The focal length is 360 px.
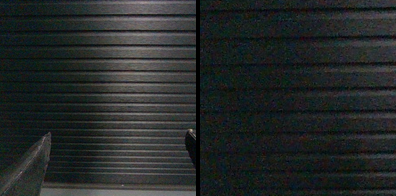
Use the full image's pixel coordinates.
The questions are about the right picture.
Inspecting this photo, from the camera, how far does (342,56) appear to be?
11.71 inches

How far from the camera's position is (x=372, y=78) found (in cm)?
30.4

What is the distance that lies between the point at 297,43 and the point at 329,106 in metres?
0.062

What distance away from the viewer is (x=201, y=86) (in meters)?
0.319

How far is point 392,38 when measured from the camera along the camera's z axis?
0.292 m

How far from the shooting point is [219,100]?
0.322m

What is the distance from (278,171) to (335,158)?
58 millimetres

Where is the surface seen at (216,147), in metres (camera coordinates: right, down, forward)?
(-0.076, 0.047, 0.341)

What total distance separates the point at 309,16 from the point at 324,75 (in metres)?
0.050

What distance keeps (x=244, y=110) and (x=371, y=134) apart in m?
0.117

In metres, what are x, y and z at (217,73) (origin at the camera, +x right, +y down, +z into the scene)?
(-0.067, -0.020, 0.312)

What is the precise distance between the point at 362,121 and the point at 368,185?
0.240 feet

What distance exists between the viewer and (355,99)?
312 millimetres

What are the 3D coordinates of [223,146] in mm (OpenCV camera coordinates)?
(-69, 46, 340)

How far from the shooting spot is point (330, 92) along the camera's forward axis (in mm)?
312

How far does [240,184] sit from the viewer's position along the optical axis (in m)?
0.357

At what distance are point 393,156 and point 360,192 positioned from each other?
0.052 m

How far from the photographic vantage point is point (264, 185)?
356 mm
